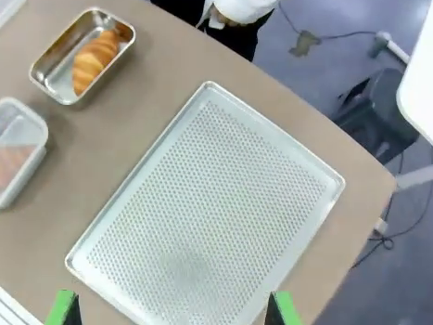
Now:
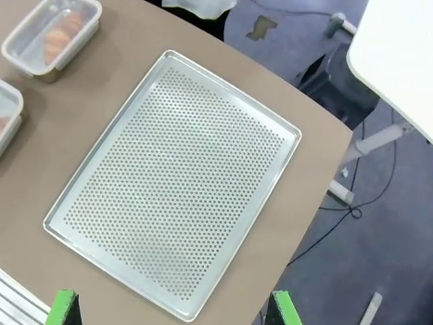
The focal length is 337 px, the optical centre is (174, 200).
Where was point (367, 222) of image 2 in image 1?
[398, 254]
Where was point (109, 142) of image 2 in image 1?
[139, 180]
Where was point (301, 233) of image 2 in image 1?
[333, 288]
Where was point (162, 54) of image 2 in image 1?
[201, 85]
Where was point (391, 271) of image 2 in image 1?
[417, 305]
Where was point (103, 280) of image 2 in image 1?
[124, 324]
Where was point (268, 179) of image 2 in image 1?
[305, 230]
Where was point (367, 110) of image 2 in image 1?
[408, 142]
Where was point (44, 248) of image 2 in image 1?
[64, 285]
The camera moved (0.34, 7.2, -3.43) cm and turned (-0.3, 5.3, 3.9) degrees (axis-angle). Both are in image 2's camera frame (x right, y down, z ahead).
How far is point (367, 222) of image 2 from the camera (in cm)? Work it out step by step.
Match in image 1: (398, 254)
Lens distortion: too large to triangulate
Depth ≈ 152.0 cm
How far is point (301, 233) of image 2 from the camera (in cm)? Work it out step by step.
Match in image 1: (333, 288)
Lens distortion: too large to triangulate
Depth ≈ 58.9 cm
